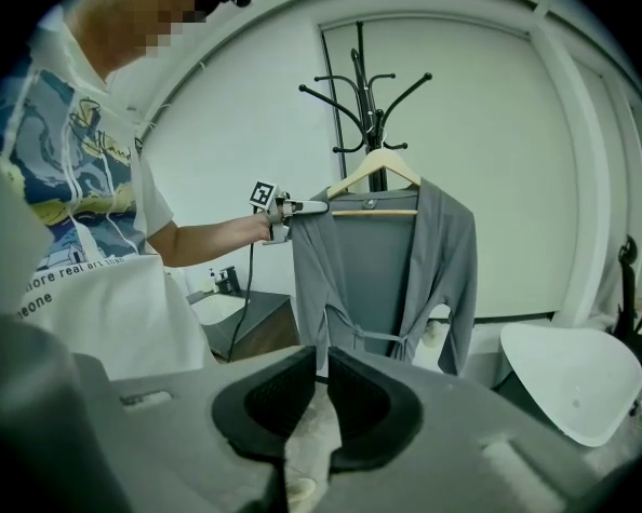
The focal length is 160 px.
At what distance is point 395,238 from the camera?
1.330ft

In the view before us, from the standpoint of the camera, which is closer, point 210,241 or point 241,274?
point 210,241

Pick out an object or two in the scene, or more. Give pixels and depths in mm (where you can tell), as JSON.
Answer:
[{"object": "robe", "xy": [392, 267], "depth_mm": 418}, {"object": "hanger", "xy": [373, 170]}, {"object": "coat rack", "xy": [366, 90]}]

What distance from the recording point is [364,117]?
394 millimetres

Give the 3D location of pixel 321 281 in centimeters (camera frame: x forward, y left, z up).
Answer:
(43.6, -0.1, -6.7)

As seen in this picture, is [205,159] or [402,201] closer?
[402,201]

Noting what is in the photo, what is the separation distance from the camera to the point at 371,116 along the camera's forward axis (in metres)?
0.385

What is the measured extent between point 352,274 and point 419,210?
24.5 centimetres

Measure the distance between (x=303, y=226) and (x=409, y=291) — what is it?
331 millimetres

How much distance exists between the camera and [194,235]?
0.357 meters

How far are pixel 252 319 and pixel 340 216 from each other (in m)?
0.555

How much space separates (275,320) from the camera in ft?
2.364

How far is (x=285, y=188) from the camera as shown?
81.2cm

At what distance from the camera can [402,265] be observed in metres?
0.410

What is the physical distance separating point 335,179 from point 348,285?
1.791ft

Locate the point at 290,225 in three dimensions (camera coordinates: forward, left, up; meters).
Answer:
(0.412, 0.079, 0.081)

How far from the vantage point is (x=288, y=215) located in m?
0.392

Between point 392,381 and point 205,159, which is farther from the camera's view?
point 205,159
